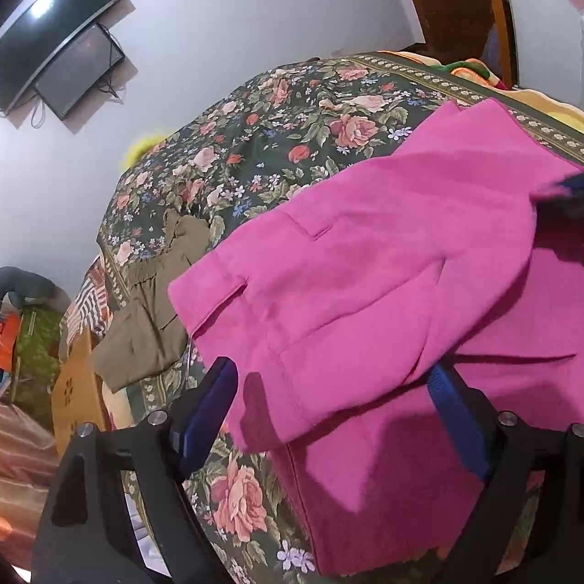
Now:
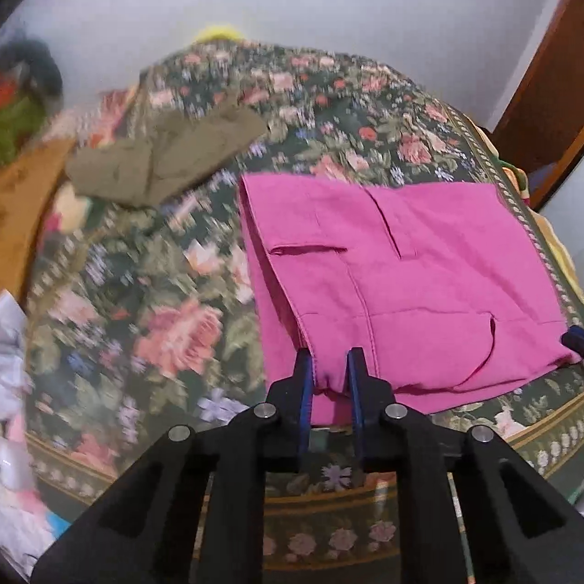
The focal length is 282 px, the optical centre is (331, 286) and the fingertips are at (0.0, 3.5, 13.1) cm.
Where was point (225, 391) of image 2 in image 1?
[288, 542]
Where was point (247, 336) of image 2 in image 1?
[281, 491]
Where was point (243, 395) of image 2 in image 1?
[301, 543]
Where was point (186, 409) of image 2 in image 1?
[267, 563]
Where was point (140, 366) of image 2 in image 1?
[224, 537]
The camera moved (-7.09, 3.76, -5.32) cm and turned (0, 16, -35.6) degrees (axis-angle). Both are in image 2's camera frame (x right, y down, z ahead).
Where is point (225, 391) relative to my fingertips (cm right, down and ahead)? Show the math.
Same point in image 1: (288, 542)
Lens distortion: too large to triangulate
Estimated depth ≈ 13.8 cm
Right of the camera ≈ -5.8 cm
Down from the camera ≈ 5.7 cm
Offset = (right, down, depth) − fingertips = (-5.8, 5.7, 13.8) − (0.0, 3.5, 13.1) = (-5.8, 2.2, 0.7) cm
Between the fingers? no
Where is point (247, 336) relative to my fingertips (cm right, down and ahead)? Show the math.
Same point in image 1: (281, 491)
Lens distortion: too large to triangulate
Estimated depth ≈ 15.7 cm
Right of the camera ≈ -4.9 cm
Down from the camera ≈ 2.9 cm
Offset = (right, down, depth) − fingertips = (-4.9, 2.9, 15.7) − (0.0, 3.5, 13.1) = (-4.9, -0.6, 2.6) cm
Between the fingers? no
